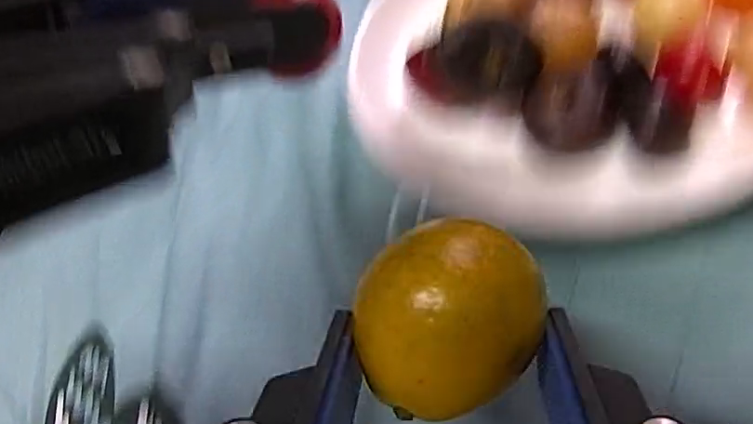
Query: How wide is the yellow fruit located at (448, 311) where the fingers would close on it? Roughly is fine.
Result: around 39 mm
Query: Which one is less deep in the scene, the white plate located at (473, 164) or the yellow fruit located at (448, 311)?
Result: the yellow fruit
